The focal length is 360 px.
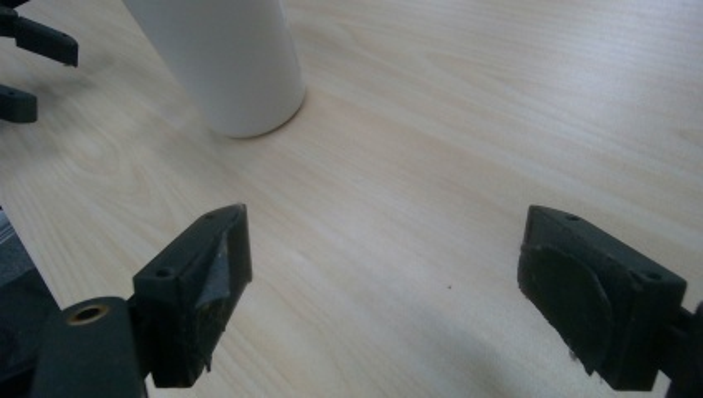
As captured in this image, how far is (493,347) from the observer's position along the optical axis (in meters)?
0.135

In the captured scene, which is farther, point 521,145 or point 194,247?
point 521,145

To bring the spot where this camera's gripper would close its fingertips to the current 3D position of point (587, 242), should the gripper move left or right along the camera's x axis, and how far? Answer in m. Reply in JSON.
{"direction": "right", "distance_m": 0.040}

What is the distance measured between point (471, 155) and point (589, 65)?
0.326 feet

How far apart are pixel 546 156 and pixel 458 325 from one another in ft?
0.321

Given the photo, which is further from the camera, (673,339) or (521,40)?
(521,40)

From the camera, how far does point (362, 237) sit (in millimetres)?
172

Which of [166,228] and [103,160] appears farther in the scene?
[103,160]

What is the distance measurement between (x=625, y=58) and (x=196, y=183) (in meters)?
0.263

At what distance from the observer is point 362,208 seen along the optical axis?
181 millimetres

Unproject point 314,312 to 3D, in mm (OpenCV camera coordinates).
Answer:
(-15, 48, 155)

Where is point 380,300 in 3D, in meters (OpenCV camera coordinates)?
(0.013, 0.043, 0.153)

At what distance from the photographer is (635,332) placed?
0.065 meters

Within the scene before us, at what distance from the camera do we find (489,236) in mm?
161

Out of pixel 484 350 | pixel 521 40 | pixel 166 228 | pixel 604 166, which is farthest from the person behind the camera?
pixel 521 40

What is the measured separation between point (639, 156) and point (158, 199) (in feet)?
0.833

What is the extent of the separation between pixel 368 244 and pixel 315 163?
0.200 ft

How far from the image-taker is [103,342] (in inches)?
2.16

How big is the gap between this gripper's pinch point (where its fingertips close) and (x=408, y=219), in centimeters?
6.3

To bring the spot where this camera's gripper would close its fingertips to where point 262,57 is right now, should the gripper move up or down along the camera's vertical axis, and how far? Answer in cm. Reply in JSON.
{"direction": "up", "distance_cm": 8.4}

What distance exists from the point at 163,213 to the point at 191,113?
8.4cm

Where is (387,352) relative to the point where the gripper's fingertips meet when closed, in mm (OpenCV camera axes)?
(6, 52, 29)

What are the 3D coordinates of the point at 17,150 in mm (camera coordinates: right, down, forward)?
(-245, -37, 264)

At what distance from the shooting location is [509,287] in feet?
0.481

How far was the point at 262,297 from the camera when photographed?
0.535 feet

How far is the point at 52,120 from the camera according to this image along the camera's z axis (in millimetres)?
281

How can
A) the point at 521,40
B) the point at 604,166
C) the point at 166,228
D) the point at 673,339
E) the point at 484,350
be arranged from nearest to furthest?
the point at 673,339
the point at 484,350
the point at 604,166
the point at 166,228
the point at 521,40
